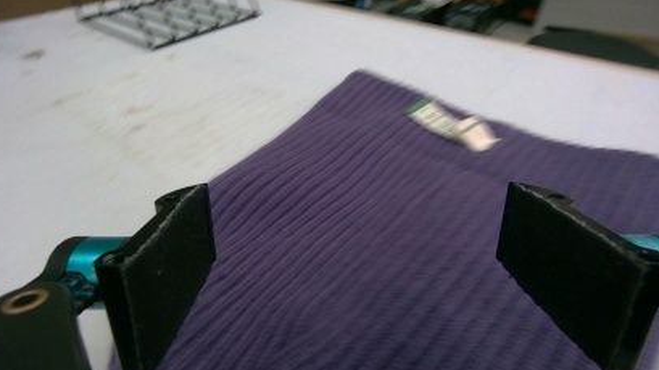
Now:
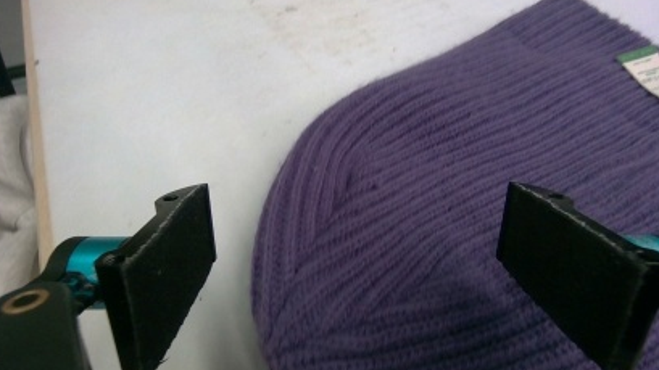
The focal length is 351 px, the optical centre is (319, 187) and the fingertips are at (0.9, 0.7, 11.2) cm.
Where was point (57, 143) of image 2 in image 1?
out of view
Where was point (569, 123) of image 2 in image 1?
[382, 170]
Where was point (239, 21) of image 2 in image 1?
[85, 150]
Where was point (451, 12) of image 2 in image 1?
[284, 99]
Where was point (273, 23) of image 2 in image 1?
[121, 144]
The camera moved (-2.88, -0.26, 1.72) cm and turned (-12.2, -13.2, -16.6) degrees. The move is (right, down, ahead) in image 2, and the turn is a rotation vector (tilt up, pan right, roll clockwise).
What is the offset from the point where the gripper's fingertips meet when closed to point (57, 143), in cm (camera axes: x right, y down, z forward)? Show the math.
In image 1: out of view, so can't triangulate
Depth ≈ 16.9 cm
Right of the camera ≈ -12.8 cm
Down from the camera ≈ -2.1 cm
From the fingertips = (right, down, depth) - fingertips = (-12.8, -2.1, 16.9) - (0.9, 0.7, 11.2) = (-13.7, -2.8, 5.7) cm
If I closed now, would that point be between the fingertips? no
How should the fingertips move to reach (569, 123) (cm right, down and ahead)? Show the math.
In image 1: (382, 170)
Lens distortion: small
Corrected for the turn = (382, 170) rotated by (12.2, 13.2, 16.6) degrees = (487, 123)
Disparity in x = 487 - 569 = -82 px
Pixels from centre = 487 - 319 = 168 px
Depth = (focal length · move right - pixels from centre · move ahead) / disparity = (351 · (-2.88) - 168 · 1.72) / (-82) = (-1010.88 - 288.96) / (-82) = -1299.84 / (-82) = 15.9 cm
Right of the camera ≈ 11.5 cm
Down from the camera ≈ -3.0 cm
From the fingertips = (right, down, depth) - fingertips = (11.5, -3.0, 15.9) - (0.9, 0.7, 11.2) = (10.6, -3.7, 4.7) cm
If I closed now, would that point be between the fingertips? no
